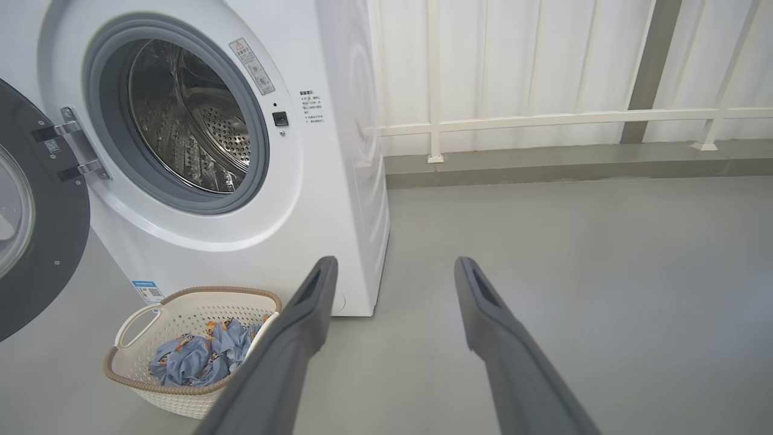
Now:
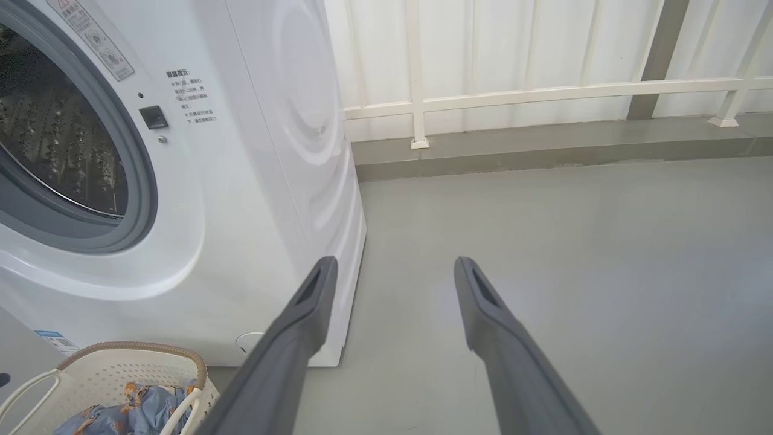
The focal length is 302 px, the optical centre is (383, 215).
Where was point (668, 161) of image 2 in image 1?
[654, 179]
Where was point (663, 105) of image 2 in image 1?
[652, 131]
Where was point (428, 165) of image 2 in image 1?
[443, 176]
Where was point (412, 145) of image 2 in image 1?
[428, 160]
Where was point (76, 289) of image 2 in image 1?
[183, 243]
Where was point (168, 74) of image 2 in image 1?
[300, 92]
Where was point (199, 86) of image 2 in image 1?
[318, 100]
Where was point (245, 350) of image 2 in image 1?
hidden
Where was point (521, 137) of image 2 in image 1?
[525, 156]
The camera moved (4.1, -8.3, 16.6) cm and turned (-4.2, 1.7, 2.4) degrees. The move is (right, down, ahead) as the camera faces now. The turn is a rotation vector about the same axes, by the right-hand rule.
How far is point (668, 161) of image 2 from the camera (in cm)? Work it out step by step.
Match in image 1: (654, 179)
Lens distortion: too large to triangulate
Estimated depth ≈ 97.6 cm
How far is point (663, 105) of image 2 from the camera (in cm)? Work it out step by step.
Match in image 1: (652, 131)
Lens distortion: too large to triangulate
Estimated depth ≈ 110.1 cm
